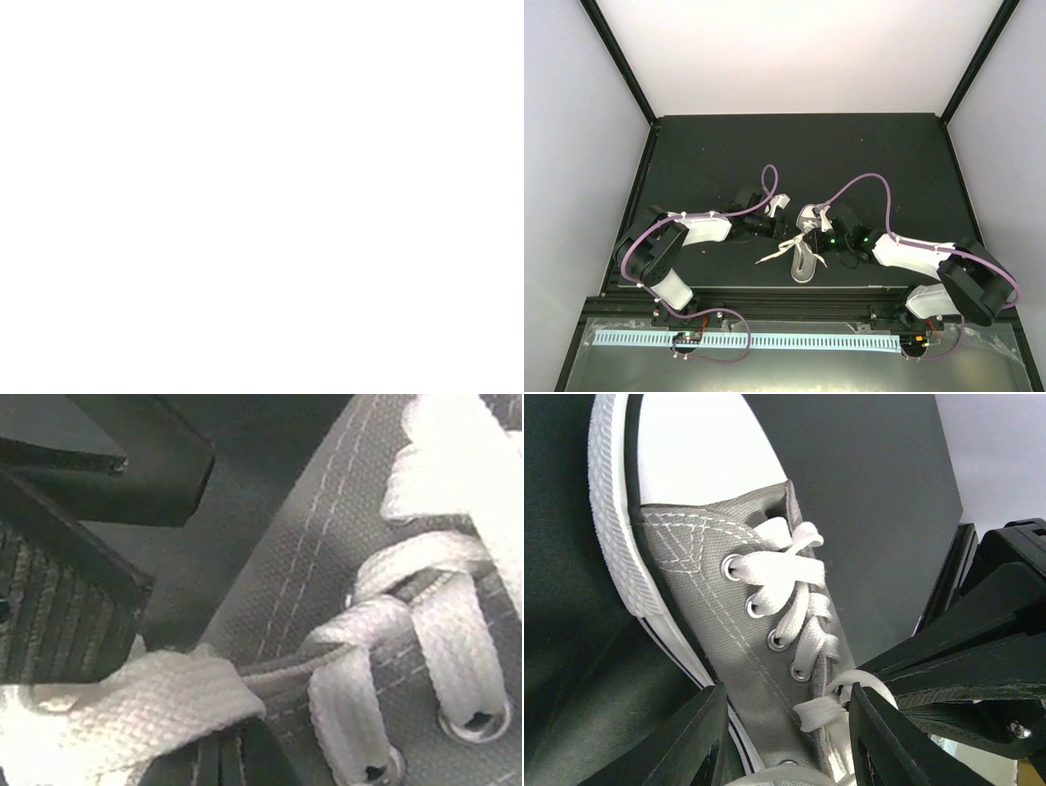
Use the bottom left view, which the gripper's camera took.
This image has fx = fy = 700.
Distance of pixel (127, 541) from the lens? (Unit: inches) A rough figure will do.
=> Approximately 7 in
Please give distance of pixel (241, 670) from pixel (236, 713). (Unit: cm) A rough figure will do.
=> Approximately 1 cm
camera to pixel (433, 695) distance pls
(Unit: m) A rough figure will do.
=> Approximately 0.09 m
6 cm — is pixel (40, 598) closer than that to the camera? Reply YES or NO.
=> NO
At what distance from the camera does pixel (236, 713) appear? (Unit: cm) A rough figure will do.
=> Approximately 9 cm
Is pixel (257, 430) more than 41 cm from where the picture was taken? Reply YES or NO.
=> NO
